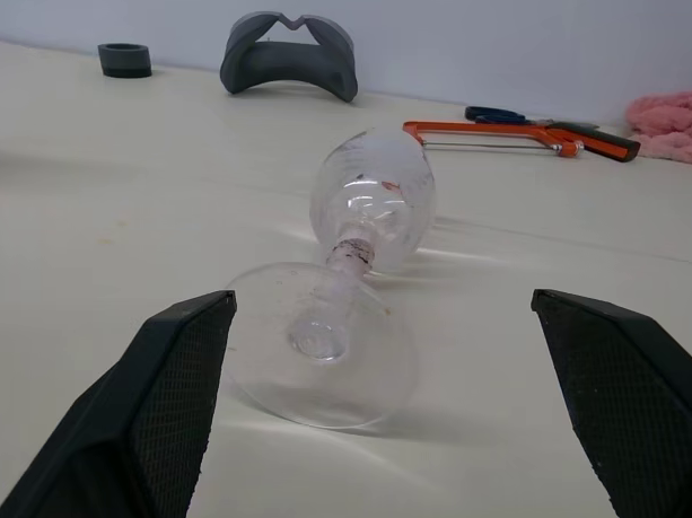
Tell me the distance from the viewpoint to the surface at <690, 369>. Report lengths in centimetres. 6.5 cm
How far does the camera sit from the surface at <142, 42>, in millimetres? 653 mm
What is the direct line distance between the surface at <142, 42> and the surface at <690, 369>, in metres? 0.764 m
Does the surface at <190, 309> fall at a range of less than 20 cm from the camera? Yes
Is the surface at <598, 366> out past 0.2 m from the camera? No
